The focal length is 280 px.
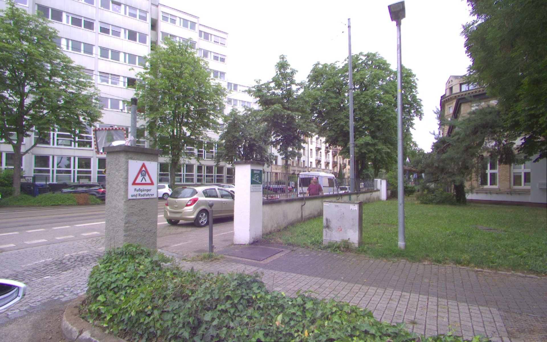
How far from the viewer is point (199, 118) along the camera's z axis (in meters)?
29.7

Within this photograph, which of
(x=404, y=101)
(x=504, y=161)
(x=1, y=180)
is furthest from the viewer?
(x=1, y=180)

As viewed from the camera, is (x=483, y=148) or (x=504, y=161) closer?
(x=483, y=148)

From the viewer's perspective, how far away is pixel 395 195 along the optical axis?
25.4 m

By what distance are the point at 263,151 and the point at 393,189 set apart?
19.2m

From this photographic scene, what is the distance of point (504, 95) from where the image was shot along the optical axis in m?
8.22

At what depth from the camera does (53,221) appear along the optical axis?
10.9 m

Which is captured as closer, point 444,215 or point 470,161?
point 444,215

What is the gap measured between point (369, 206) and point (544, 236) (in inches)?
352

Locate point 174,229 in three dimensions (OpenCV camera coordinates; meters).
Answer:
(-3.44, 1.77, 9.69)

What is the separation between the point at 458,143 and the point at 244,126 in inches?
1186

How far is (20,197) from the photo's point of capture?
1882cm

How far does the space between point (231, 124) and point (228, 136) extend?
171 inches

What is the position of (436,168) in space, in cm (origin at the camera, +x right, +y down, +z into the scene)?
(967, -48, 1658)

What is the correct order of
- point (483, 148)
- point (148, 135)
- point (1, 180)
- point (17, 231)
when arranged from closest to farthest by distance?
1. point (17, 231)
2. point (483, 148)
3. point (1, 180)
4. point (148, 135)

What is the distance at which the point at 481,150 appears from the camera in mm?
13989

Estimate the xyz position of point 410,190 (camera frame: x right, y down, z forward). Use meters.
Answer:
(13.54, 1.38, 27.76)

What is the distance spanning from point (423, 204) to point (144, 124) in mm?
31464

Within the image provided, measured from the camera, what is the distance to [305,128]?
18.5m

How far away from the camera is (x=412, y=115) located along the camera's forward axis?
31464mm

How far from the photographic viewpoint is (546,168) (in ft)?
53.3

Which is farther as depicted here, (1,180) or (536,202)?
(1,180)

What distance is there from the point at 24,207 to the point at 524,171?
105 ft
